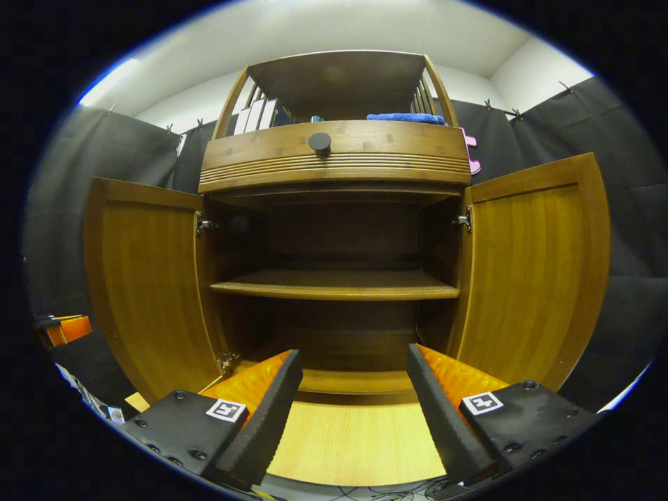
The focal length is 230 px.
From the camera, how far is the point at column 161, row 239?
30.9 centimetres
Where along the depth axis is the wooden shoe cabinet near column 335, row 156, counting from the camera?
38.3 centimetres
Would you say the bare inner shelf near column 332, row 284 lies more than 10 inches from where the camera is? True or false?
true
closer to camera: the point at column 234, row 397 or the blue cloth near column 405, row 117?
the point at column 234, row 397
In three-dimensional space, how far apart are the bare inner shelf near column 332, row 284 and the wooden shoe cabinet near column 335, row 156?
30.9 centimetres
